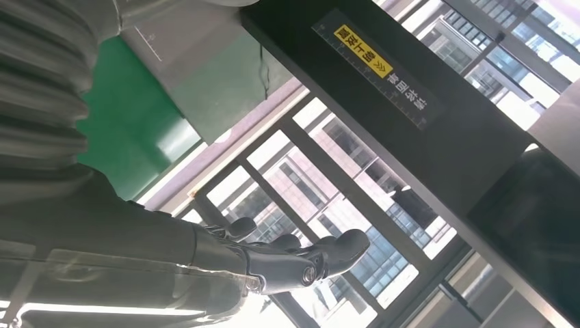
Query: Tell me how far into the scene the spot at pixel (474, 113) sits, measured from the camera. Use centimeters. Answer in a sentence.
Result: Relative to the camera, the spot at pixel (474, 113) sits at a depth of 35.8 cm.
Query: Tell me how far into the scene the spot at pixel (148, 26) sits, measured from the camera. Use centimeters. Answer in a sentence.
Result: Relative to the camera, the spot at pixel (148, 26) sits at a depth of 32.4 cm.
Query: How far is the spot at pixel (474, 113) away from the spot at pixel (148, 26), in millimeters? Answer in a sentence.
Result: The actual distance between the spot at pixel (474, 113) and the spot at pixel (148, 26) is close to 394 mm.
